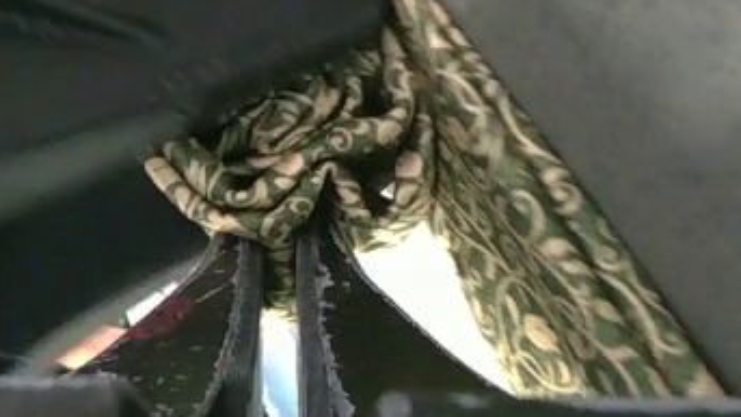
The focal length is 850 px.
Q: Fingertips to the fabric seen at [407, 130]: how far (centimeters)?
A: Approximately 3.6 cm.
